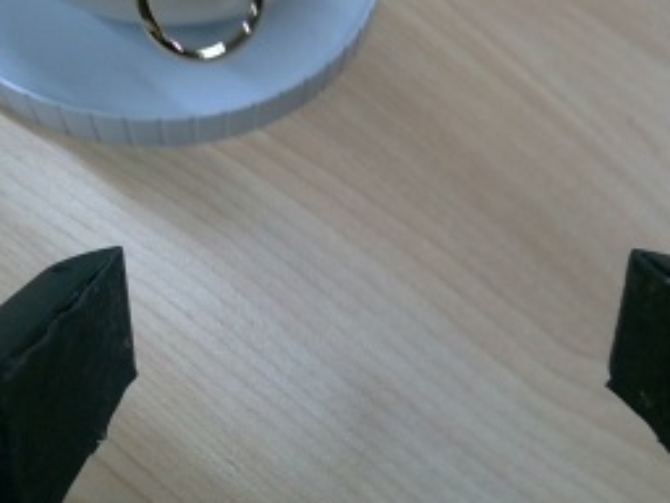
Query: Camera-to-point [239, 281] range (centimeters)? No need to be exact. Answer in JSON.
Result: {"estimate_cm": 17}
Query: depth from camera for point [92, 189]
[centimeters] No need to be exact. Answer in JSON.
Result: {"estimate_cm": 17}
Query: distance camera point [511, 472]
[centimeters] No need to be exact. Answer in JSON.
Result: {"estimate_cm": 17}
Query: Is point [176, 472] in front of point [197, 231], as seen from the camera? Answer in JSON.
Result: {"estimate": true}
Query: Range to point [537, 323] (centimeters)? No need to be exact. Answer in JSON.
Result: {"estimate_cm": 19}
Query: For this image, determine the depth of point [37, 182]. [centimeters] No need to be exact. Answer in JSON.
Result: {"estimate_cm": 17}
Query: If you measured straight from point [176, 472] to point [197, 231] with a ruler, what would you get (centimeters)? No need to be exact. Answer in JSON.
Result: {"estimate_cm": 7}
